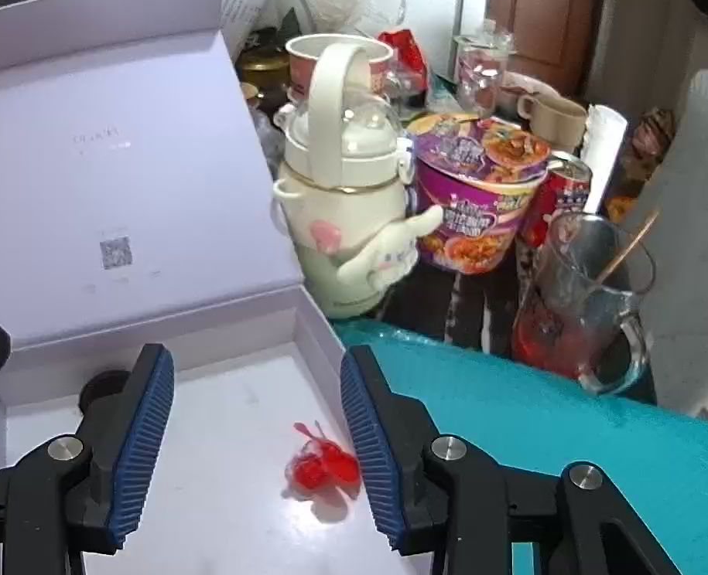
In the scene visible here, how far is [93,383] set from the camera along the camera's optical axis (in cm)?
25.4

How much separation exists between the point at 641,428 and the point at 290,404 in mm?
248

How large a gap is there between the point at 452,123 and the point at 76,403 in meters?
0.394

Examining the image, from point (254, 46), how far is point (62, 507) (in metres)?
0.509

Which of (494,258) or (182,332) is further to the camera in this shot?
(494,258)

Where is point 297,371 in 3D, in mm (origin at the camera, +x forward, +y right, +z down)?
(316, -37, 57)

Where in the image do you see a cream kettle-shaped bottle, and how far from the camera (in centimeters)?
[345,214], 29.6 centimeters

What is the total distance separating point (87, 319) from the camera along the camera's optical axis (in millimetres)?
247

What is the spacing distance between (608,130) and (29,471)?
0.552 meters

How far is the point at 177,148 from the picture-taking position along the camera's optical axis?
293 millimetres

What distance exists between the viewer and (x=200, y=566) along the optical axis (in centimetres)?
21.3

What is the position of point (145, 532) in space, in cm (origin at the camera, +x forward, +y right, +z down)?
(21.9, -10.6, 13.9)

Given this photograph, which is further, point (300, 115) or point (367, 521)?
point (300, 115)

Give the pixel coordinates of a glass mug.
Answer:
(577, 307)

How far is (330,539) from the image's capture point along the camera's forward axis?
236 mm

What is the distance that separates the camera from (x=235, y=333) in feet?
0.984

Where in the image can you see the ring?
[105,388]

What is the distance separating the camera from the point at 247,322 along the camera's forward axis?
11.74 inches

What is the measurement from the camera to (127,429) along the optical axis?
0.079m

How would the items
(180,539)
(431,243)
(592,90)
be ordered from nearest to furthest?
1. (180,539)
2. (431,243)
3. (592,90)
